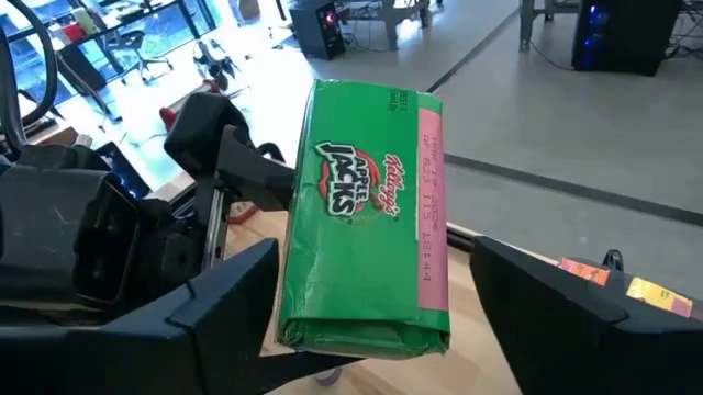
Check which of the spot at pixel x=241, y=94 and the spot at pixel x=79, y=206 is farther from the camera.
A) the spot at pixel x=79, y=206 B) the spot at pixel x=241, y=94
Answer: B
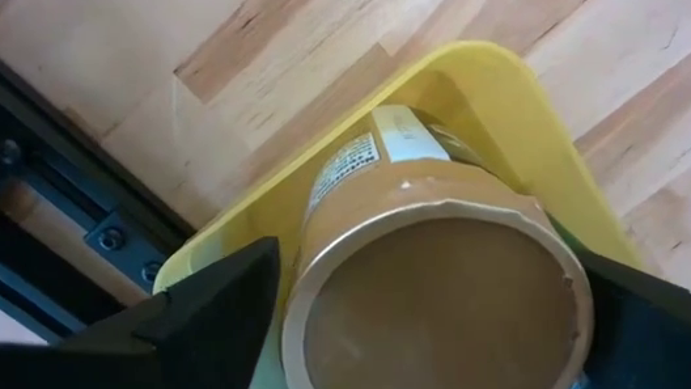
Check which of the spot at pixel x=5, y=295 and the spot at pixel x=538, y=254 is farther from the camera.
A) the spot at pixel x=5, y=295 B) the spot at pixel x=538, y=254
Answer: A
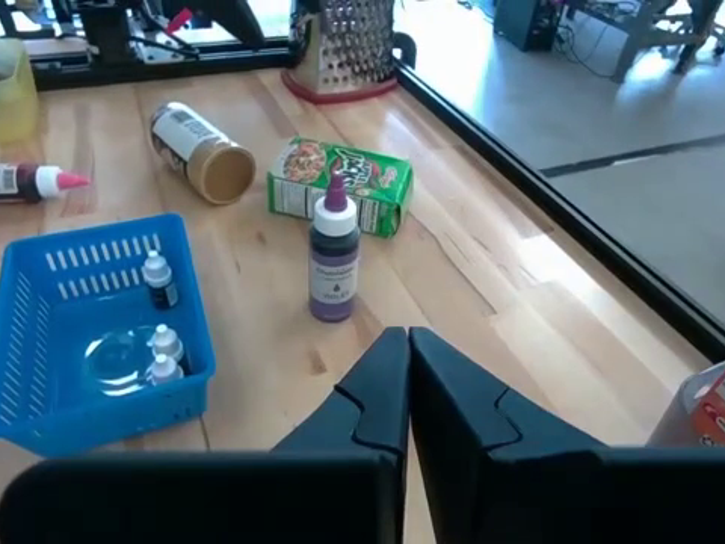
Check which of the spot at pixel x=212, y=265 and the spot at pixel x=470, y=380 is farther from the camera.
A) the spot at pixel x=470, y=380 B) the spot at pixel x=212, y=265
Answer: B
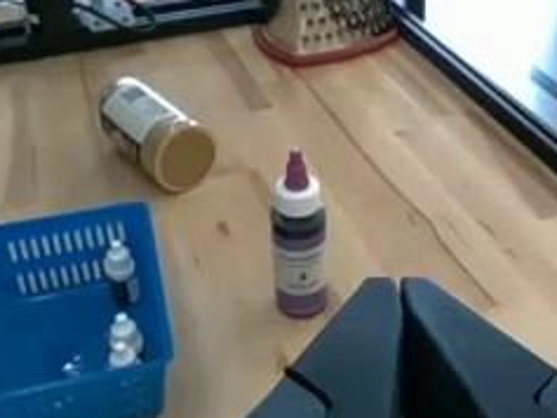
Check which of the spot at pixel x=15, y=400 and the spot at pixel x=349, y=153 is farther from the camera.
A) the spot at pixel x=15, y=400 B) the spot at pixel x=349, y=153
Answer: B
